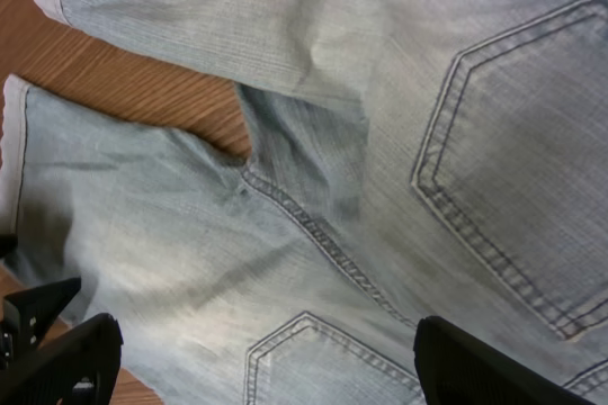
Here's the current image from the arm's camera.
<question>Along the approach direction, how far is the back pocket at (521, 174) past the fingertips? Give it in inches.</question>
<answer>4.4 inches</answer>
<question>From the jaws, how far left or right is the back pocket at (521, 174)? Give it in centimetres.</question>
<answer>13.6 centimetres to the right</answer>
